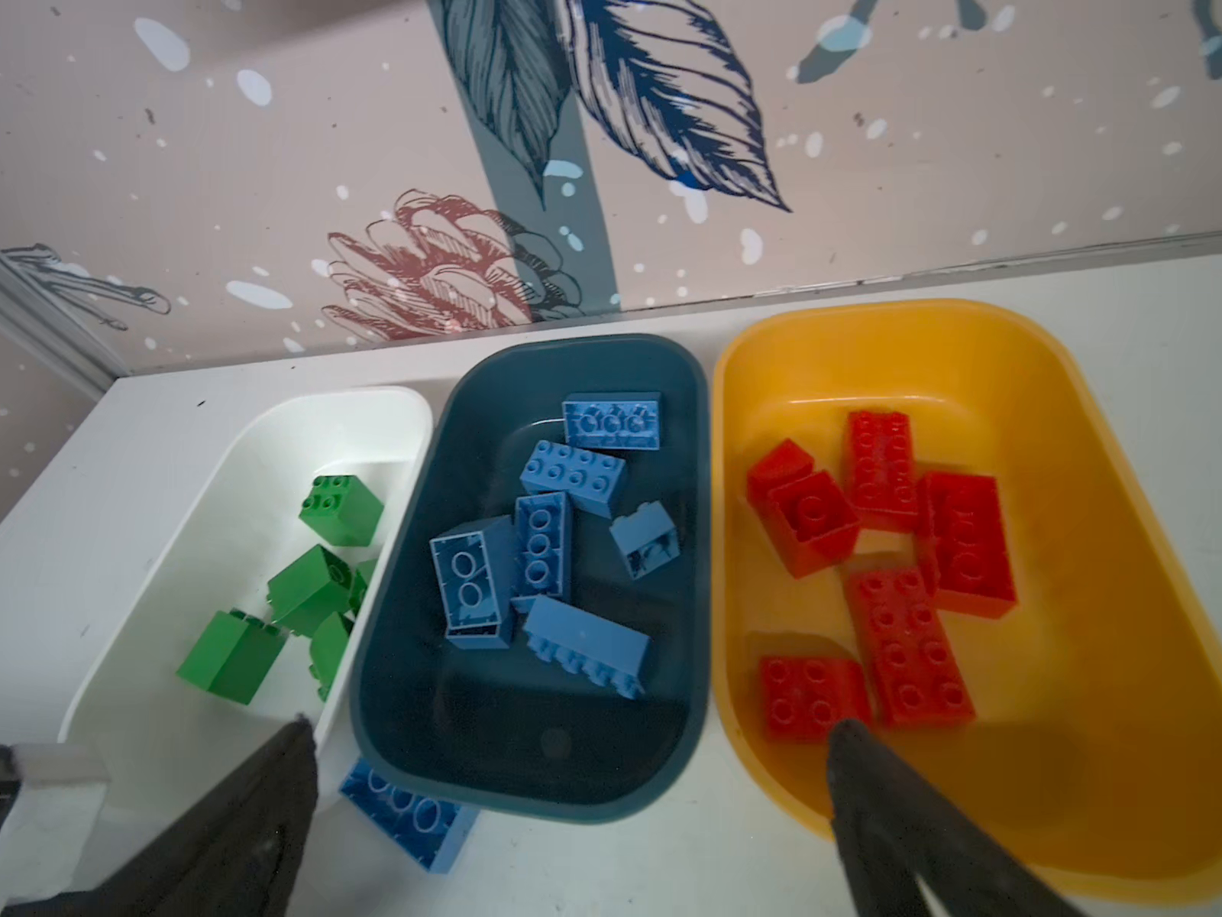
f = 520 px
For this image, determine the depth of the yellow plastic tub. Approximately 20.0cm.
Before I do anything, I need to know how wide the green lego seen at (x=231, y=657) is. The green lego seen at (x=231, y=657): about 4.4cm.
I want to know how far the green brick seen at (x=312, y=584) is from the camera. It's roughly 31.9cm from the lens.
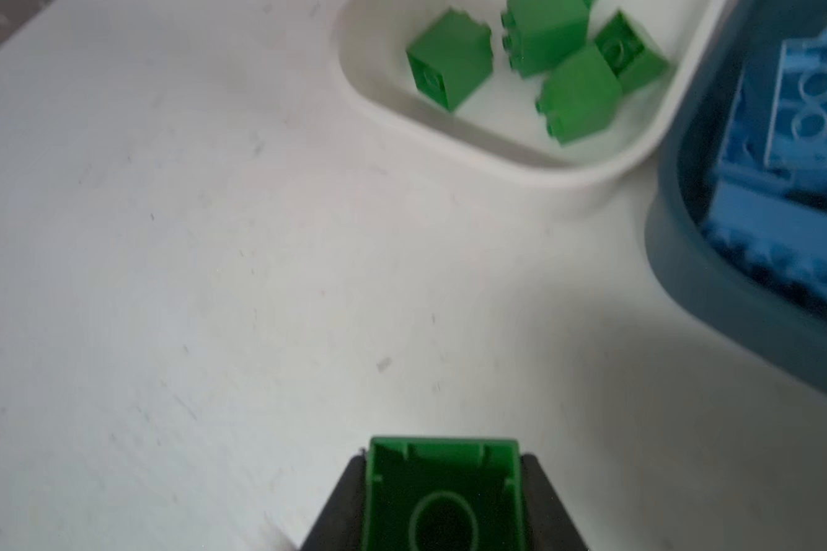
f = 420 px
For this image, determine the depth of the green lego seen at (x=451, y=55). Approximately 23.3cm.
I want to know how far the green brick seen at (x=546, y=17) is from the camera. It's roughly 23.3cm from the lens.
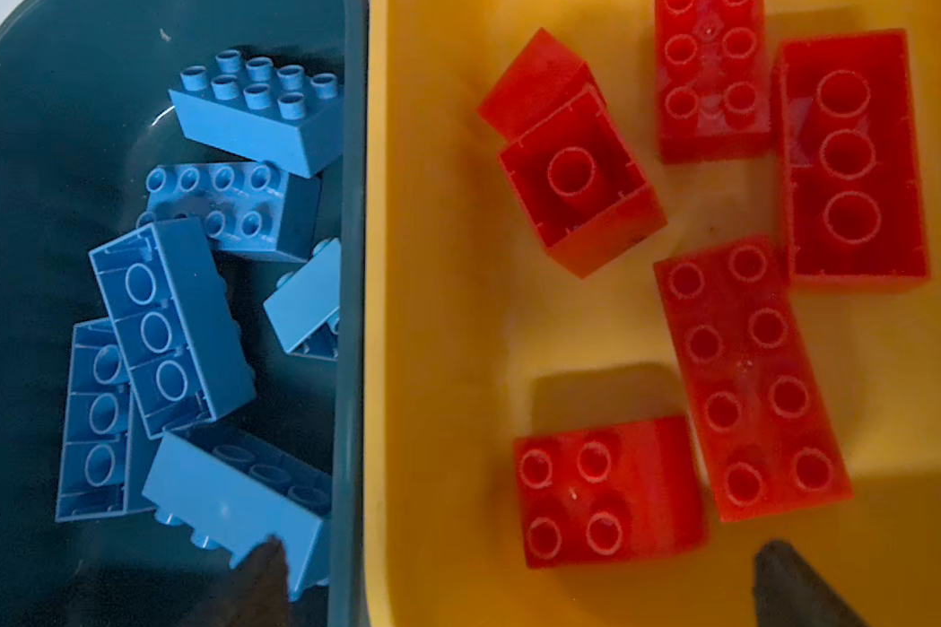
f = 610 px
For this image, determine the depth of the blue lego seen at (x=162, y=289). Approximately 20.1cm.
